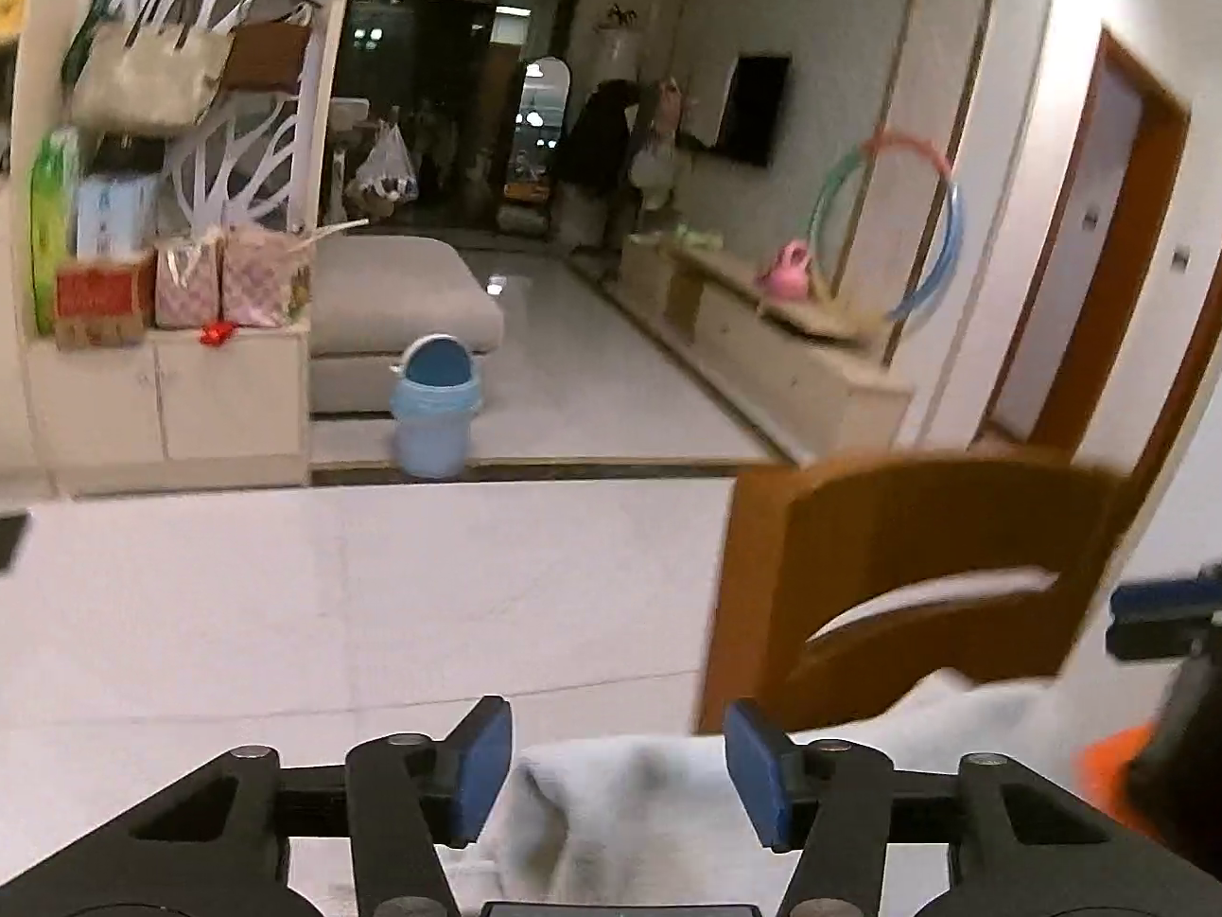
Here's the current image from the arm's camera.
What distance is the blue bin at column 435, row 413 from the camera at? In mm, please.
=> 1876 mm
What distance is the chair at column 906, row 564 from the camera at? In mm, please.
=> 430 mm
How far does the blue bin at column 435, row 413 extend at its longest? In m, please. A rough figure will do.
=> 0.42 m
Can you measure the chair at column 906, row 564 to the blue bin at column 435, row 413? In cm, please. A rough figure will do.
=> 164 cm
